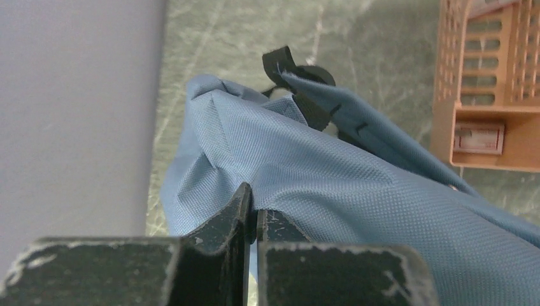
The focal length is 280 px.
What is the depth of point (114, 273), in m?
0.032
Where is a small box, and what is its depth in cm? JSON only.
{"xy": [479, 138], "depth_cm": 35.0}
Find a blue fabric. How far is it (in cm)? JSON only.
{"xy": [358, 197], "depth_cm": 11.1}
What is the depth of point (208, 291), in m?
0.050
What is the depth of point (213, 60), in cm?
47.5
